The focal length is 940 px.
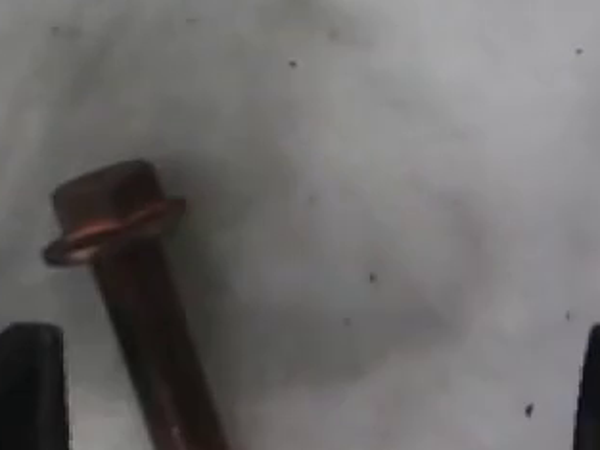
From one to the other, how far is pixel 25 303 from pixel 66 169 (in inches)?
0.81

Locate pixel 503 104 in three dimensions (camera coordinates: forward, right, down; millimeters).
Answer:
(146, 32, -19)

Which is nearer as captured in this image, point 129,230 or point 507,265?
point 129,230

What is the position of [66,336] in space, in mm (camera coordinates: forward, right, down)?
(142, -34, 16)

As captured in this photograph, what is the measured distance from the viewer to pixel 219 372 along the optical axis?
146 millimetres

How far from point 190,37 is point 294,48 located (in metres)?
0.016

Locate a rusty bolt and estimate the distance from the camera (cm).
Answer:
(158,391), 13.6 cm

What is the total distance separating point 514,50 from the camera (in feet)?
0.478

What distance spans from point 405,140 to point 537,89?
0.074 feet

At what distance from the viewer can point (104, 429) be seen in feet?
0.474

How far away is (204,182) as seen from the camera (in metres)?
0.142

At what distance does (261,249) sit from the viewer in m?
0.144

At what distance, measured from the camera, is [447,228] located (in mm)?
147

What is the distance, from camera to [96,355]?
14.3 centimetres

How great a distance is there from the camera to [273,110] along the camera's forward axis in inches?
5.60

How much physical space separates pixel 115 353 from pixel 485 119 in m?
0.067
